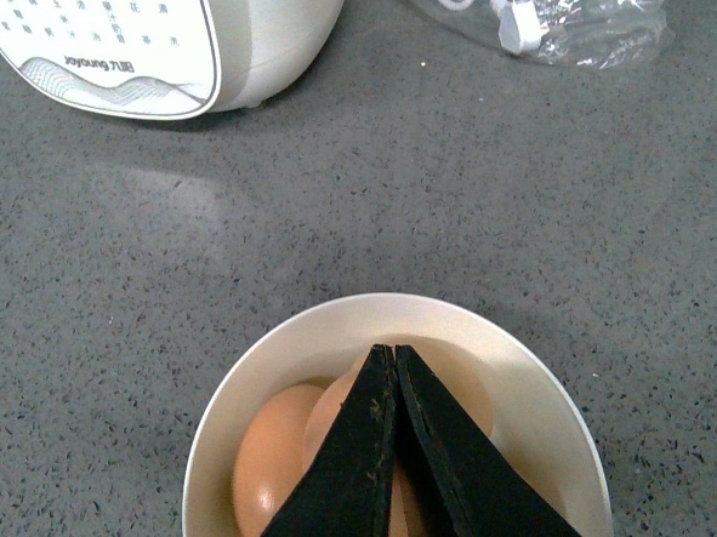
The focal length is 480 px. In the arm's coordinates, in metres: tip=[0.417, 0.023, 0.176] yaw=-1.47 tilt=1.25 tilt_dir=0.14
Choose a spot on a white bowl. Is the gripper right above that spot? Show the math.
White bowl: at (541, 434)
Where the gripper would land: (392, 495)
Error right in the image ≈ 0.049 m
Error up in the image ≈ 0.008 m
Image right, in the arm's axes = (cos(yaw), sin(yaw)) = (cos(-1.47), sin(-1.47)) = (0.101, -0.995)
Image up, in the arm's axes = (-sin(yaw), cos(yaw)) = (0.995, 0.101)
Move = error right × image right + error up × image up = 0.049 × (0.101, -0.995) + 0.008 × (0.995, 0.101) = (0.013, -0.048) m
New position = tip + move = (0.417, 0.023) + (0.013, -0.048) = (0.430, -0.025) m
Distance to move = √(0.013² + (-0.048)²) = 0.050 m
Lined up (within 0.02 m)? 0.050 ≥ 0.02, so no
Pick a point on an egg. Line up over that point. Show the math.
Egg: at (269, 458)
Where the gripper would land: (392, 495)
Error right in the image ≈ -0.036 m
Error up in the image ≈ 0.000 m
Image right, in the arm's axes = (cos(yaw), sin(yaw)) = (cos(-1.47), sin(-1.47)) = (0.101, -0.995)
Image up, in the arm's axes = (-sin(yaw), cos(yaw)) = (0.995, 0.101)
Move = error right × image right + error up × image up = -0.036 × (0.101, -0.995) + 0.000 × (0.995, 0.101) = (-0.004, 0.036) m
New position = tip + move = (0.417, 0.023) + (-0.004, 0.036) = (0.413, 0.059) m
Distance to move = √((-0.004)² + 0.036²) = 0.036 m
Lined up before the move (within 0.02 m)? 0.036 ≥ 0.02, so no
